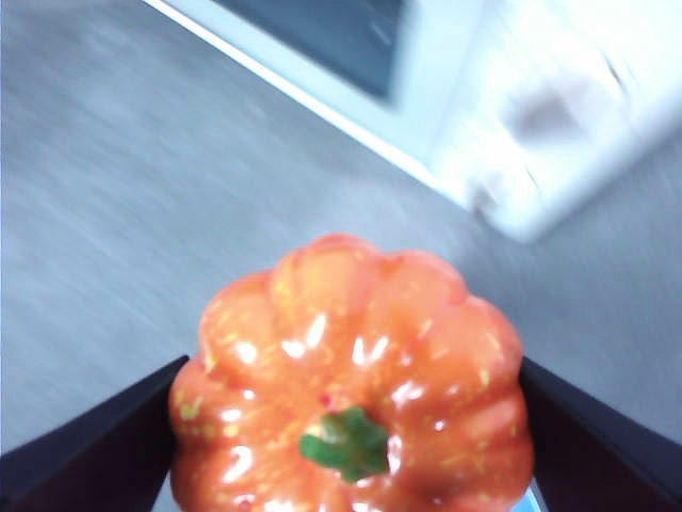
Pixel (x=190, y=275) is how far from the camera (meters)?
0.301 m
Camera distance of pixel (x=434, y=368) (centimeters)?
8.8 cm
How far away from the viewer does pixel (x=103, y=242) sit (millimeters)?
307 mm
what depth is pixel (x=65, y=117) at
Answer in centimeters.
33.3 cm
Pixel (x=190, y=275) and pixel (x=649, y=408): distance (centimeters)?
28.5 cm
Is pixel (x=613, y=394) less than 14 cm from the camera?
no
